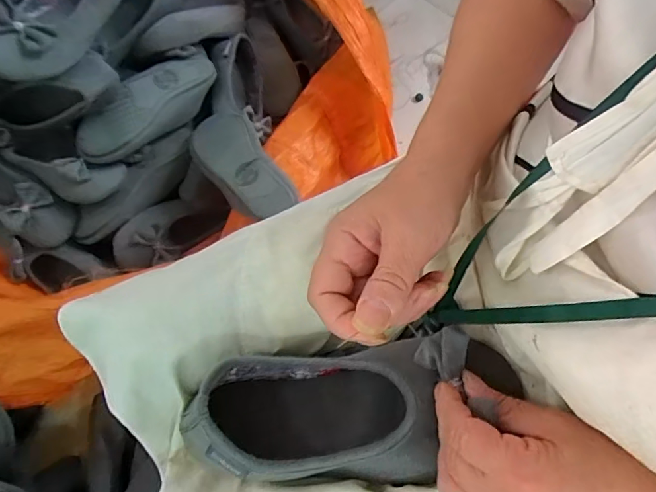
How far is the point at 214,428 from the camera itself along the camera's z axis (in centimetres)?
30.2

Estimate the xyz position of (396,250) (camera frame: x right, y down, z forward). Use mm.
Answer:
(37, 2, 250)

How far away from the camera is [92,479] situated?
24.72 inches

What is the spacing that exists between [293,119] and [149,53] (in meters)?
0.254

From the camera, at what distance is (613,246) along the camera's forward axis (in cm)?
21.3

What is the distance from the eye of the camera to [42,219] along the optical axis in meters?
0.706

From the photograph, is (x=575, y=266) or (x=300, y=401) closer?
(x=575, y=266)

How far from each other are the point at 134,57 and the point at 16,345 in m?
0.468

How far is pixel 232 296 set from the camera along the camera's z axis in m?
0.363

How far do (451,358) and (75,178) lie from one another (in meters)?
0.612

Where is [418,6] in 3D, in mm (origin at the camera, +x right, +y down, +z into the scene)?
(220, -580, 1129)

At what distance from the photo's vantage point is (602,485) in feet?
0.778

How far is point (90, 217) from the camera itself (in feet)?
2.395

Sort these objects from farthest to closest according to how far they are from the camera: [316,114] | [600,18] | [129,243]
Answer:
[316,114] > [129,243] > [600,18]

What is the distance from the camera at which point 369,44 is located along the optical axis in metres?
0.731

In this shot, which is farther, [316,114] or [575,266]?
[316,114]

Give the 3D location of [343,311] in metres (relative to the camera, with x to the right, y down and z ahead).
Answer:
(0.009, 0.036, 0.256)

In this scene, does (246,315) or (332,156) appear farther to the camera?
(332,156)

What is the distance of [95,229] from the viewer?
0.739 meters

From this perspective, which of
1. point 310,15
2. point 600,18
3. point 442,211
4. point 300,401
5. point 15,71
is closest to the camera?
point 600,18

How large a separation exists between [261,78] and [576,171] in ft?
2.406

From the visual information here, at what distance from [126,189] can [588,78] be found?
0.684m

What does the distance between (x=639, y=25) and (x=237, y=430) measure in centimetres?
32.8
